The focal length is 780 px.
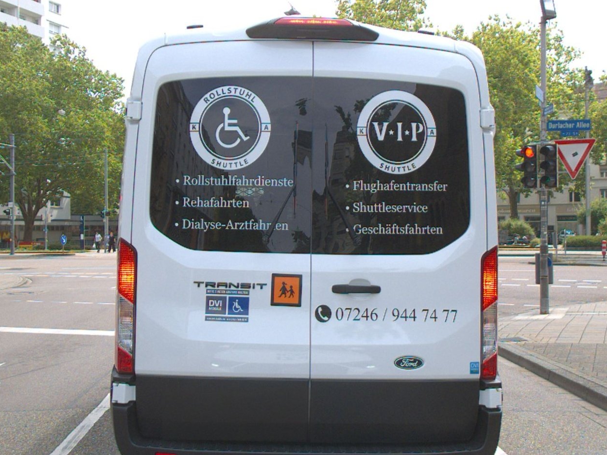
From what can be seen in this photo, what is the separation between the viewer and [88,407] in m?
6.84

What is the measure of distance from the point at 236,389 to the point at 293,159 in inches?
42.9

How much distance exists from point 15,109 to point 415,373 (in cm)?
7403

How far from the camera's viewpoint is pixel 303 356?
372cm

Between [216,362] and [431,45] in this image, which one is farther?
[431,45]

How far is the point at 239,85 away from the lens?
3816 millimetres

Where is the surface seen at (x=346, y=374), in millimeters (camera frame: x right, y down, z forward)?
(204, 662, 3700)

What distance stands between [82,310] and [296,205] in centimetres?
1330

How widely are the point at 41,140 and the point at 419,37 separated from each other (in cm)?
7374

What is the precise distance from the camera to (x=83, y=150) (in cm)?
7646

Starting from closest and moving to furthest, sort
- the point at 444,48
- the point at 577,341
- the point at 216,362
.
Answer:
the point at 216,362 < the point at 444,48 < the point at 577,341

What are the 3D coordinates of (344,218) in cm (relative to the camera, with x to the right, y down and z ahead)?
(20, -4, 382)

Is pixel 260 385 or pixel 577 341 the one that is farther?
pixel 577 341

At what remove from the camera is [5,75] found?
236ft

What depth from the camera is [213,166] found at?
3816 mm

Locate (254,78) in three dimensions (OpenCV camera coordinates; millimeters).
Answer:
(-244, -712, 3931)

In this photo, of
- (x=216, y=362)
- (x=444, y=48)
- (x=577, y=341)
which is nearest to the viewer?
(x=216, y=362)

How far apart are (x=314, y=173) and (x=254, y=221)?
37cm

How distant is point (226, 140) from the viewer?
149 inches

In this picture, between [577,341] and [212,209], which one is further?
[577,341]

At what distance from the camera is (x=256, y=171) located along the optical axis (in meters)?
3.88

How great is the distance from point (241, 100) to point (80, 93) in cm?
7809

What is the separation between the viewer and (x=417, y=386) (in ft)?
12.1
